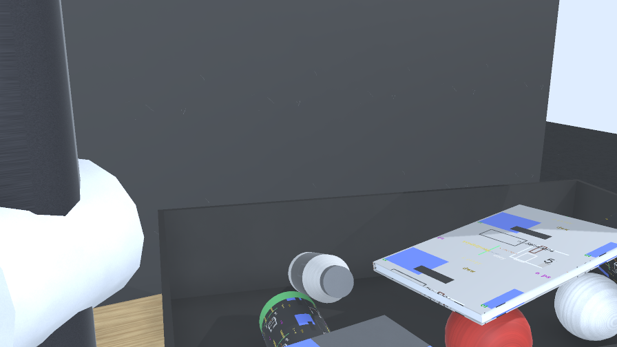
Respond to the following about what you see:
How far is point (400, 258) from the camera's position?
24.89 inches

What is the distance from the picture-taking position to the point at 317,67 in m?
0.830

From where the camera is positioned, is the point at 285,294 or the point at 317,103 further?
the point at 317,103

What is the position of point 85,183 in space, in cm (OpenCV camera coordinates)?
(-14.3, 0.6, 37.2)

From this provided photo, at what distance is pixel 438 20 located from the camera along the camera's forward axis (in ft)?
3.002

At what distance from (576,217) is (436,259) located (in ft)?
1.144

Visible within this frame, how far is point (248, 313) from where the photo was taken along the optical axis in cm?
69.5

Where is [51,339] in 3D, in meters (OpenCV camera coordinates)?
(-0.153, 0.099, 0.346)

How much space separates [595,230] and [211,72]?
0.496 m

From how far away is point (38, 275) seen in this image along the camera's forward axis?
1.022 ft

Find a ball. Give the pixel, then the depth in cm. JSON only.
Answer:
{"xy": [588, 306], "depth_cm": 61.0}

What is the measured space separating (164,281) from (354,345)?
25.6cm

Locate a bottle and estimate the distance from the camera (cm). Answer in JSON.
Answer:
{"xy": [321, 277], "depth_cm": 55.3}

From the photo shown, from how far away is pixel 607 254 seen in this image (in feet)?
1.912

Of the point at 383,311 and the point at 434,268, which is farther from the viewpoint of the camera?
the point at 383,311

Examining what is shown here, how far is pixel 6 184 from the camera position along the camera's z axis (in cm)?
31.5

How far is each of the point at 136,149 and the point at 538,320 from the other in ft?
1.745

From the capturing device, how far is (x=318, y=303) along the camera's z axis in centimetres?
72.2

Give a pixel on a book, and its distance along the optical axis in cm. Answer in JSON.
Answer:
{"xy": [500, 261], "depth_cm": 59.2}

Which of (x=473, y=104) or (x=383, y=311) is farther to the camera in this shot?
(x=473, y=104)
